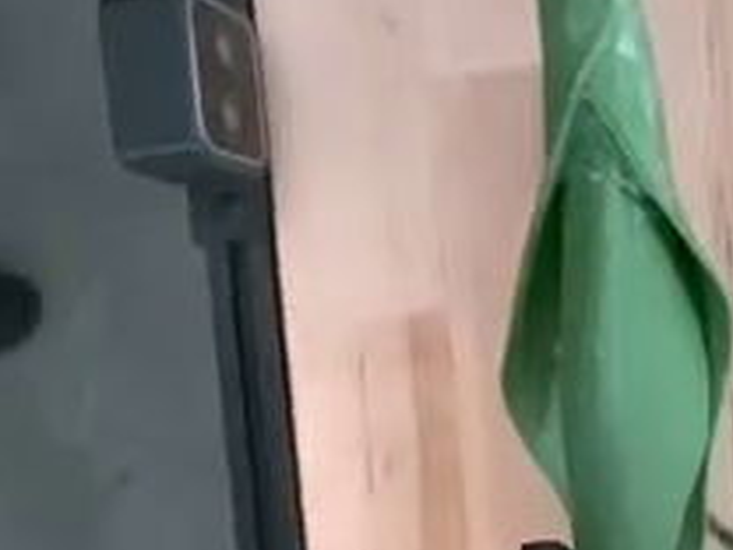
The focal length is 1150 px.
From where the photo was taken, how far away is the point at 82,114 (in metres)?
1.266

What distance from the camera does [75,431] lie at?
125.7cm

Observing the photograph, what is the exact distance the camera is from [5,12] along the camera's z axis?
128.7 cm

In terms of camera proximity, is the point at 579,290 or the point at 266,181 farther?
the point at 266,181

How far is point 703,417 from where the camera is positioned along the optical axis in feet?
0.295

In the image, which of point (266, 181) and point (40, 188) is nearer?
point (266, 181)

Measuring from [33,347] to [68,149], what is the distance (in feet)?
0.697

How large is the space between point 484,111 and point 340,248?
6.0 cm

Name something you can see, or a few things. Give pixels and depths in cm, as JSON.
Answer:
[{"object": "green flower stem", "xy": [607, 290], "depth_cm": 8.6}]

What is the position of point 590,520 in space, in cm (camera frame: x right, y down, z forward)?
(1.8, 1.9, 8.7)

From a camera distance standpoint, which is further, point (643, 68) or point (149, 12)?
point (149, 12)

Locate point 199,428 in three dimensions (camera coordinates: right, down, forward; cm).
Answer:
(-17.3, 16.4, 122.7)

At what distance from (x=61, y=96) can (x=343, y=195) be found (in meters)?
0.982

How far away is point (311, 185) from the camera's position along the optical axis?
0.355m

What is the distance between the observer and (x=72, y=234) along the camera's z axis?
1.265 meters

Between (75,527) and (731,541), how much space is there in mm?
1040

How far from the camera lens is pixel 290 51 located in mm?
358

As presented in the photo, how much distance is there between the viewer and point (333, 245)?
35.3 centimetres
